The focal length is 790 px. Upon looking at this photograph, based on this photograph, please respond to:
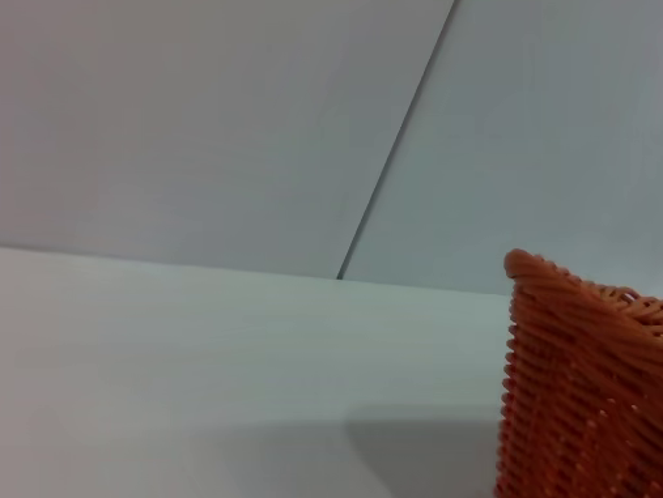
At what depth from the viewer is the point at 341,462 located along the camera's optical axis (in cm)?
39.1

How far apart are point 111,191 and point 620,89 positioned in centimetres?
38.6

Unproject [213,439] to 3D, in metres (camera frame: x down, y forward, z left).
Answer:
(0.089, 0.371, 0.055)

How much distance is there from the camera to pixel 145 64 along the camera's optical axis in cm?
45.0

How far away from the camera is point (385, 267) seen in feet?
1.995

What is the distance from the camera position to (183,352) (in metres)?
0.435

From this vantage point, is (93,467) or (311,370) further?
(311,370)

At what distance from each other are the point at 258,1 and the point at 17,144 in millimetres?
155

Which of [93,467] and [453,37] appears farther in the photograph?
[453,37]

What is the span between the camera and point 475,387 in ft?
1.713

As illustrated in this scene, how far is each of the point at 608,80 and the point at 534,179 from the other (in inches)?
3.53

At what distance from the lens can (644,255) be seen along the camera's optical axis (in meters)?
0.746

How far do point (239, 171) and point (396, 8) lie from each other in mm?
139

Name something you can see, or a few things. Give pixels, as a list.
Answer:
- basket (637, 417)

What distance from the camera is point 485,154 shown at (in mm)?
586

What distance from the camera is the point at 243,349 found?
461mm

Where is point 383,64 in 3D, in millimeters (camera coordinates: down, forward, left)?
(-117, 511, -33)

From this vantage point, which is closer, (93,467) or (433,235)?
(93,467)
